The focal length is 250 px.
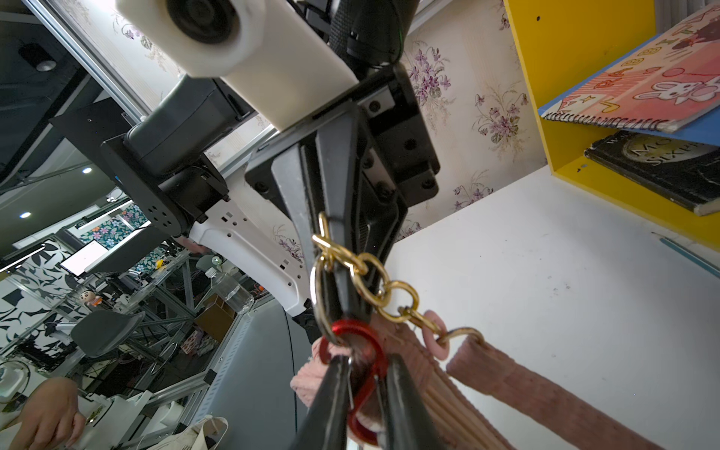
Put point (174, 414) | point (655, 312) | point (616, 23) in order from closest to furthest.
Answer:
point (655, 312) < point (616, 23) < point (174, 414)

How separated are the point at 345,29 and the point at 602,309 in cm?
40.0

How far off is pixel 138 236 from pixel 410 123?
0.923m

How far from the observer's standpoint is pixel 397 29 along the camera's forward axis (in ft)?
0.534

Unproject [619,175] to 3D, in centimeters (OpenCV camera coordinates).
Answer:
(42.9, -7.5, 42.0)

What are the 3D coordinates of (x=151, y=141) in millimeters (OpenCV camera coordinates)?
(-233, -84, 278)

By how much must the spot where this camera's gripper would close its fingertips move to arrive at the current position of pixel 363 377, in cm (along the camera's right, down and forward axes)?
(0.0, -0.2, -0.9)

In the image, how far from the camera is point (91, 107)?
65.7 cm

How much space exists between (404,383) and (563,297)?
379 millimetres

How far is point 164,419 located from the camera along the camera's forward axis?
26.86 inches

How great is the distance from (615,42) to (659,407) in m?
0.508

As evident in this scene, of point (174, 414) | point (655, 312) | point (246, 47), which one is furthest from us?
point (174, 414)

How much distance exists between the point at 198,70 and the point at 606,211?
1.791 feet

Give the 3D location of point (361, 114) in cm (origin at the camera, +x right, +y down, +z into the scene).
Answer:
(0.0, -5.0, 12.5)

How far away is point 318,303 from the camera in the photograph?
0.301 feet

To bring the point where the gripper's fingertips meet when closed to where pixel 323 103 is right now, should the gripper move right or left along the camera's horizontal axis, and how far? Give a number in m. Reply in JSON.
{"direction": "left", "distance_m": 0.022}

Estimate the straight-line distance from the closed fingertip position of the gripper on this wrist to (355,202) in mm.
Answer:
61

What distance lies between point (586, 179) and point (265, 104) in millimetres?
562

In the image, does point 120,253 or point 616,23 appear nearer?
point 616,23

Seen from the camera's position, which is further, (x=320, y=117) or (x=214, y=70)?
(x=320, y=117)

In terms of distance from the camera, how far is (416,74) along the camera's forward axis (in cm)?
55.1

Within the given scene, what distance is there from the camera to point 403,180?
150 millimetres

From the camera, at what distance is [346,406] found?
0.228 ft

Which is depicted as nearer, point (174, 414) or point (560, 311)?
point (560, 311)

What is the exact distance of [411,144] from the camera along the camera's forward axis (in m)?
0.145

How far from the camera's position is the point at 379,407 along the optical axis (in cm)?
8.6

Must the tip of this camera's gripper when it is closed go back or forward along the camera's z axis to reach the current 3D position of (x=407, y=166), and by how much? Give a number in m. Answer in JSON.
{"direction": "forward", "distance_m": 0.055}
